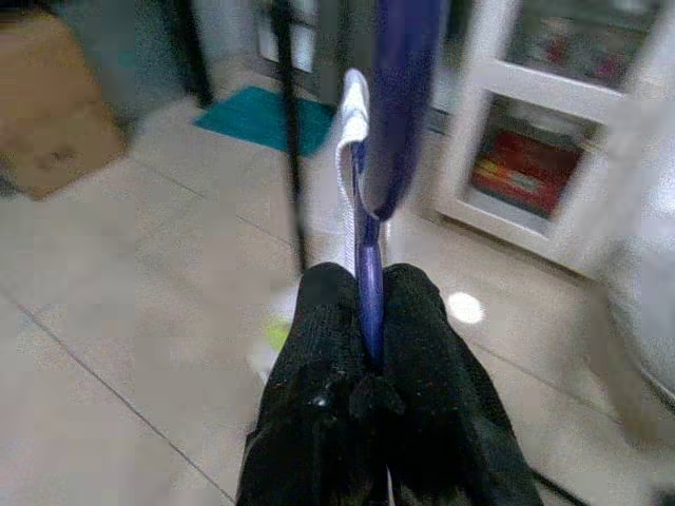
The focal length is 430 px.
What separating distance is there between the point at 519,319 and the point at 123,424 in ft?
2.72

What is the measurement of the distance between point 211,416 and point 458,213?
714 millimetres

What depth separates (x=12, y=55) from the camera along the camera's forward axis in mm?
991

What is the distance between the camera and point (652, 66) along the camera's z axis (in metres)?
0.65

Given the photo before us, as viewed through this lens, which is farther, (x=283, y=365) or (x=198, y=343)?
(x=198, y=343)

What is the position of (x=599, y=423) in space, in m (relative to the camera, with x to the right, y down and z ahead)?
(0.493, 0.330, 0.799)

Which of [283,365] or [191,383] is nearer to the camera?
[283,365]

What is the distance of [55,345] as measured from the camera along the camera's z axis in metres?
0.92

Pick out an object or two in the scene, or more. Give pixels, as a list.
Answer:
- purple hanger (368, 263)

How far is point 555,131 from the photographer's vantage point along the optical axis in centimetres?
83.4

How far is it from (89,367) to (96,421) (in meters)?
0.12

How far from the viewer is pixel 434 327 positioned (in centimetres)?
6.9

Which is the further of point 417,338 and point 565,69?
point 565,69

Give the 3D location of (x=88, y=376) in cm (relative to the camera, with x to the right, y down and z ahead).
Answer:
(-51.1, 26.3, 86.6)

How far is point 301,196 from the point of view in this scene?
530mm

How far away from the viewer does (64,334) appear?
933 millimetres

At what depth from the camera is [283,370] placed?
65mm

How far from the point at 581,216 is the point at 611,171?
110 mm
